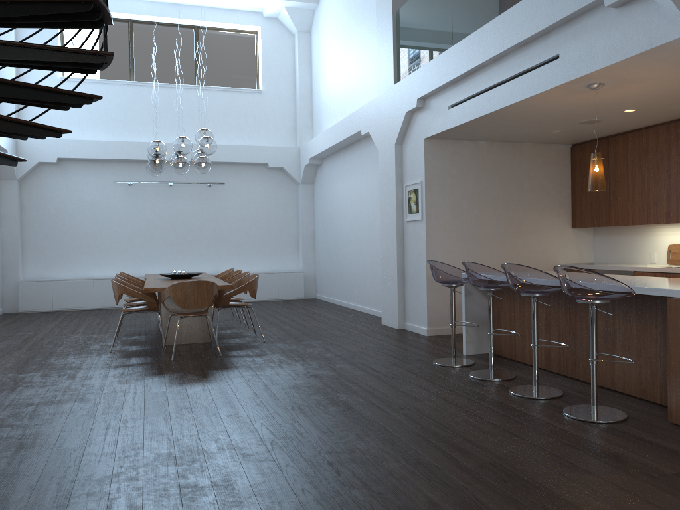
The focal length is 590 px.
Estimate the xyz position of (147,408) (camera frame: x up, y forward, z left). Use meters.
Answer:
(-1.13, 4.36, 1.42)

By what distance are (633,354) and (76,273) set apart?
1064 centimetres

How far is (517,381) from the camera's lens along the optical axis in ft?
16.3

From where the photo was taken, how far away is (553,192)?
806 cm

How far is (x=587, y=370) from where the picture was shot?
4845 mm

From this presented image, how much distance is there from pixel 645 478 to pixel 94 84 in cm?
1204

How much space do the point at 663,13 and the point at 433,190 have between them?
3.74 m

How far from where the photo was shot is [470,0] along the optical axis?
6233 mm

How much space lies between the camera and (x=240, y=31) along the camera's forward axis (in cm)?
1319

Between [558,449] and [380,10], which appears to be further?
[380,10]

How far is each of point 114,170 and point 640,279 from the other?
34.2ft

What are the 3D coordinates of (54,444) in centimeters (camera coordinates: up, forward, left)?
(-115, 358, 174)

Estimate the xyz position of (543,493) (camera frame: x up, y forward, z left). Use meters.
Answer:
(-1.11, 2.76, -0.95)

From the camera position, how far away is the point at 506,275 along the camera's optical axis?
4.59 metres

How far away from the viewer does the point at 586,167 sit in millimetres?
7869

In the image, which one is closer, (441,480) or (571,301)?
(441,480)

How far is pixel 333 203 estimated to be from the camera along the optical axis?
11.8 m

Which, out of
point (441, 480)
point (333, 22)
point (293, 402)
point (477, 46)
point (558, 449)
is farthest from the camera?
point (333, 22)

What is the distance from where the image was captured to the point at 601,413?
3.95 m

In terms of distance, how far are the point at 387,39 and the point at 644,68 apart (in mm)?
4329

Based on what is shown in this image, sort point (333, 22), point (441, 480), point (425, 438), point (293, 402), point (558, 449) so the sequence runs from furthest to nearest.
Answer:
point (333, 22) → point (293, 402) → point (425, 438) → point (558, 449) → point (441, 480)

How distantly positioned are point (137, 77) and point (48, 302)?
5021mm

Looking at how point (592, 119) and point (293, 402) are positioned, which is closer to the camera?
point (293, 402)
